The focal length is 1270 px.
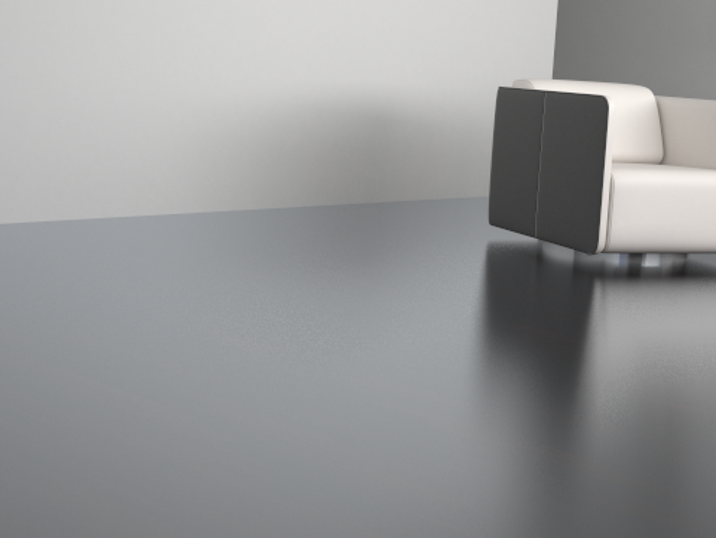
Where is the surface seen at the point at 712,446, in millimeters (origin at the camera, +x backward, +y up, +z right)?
(-2600, -354, 714)

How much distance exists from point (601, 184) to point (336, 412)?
243 centimetres

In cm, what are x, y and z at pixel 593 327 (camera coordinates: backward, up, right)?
(-373, -17, 69)

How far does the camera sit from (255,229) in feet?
17.6

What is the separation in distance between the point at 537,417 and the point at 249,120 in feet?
11.4

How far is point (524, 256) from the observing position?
5062 mm

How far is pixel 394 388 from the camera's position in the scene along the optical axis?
2.90 m

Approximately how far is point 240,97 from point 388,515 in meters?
4.02

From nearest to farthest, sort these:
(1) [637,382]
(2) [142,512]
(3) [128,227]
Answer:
(2) [142,512] → (1) [637,382] → (3) [128,227]

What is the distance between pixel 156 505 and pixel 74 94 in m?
3.44

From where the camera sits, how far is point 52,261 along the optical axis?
4282 millimetres

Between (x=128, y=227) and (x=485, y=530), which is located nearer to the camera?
(x=485, y=530)

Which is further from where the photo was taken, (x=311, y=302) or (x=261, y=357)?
(x=311, y=302)

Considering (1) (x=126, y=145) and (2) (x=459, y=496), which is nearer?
(2) (x=459, y=496)

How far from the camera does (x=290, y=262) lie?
180 inches

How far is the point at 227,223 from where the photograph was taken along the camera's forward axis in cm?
550

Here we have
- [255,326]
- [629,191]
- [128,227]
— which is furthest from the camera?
[128,227]

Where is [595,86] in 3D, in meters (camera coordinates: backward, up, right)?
(-5.51, 0.80, 1.04)

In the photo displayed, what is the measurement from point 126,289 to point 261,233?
1.44 meters

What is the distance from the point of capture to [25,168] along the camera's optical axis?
511 cm

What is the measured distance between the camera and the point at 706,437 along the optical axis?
105 inches

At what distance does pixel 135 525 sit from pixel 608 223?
321 centimetres

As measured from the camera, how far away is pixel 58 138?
519cm
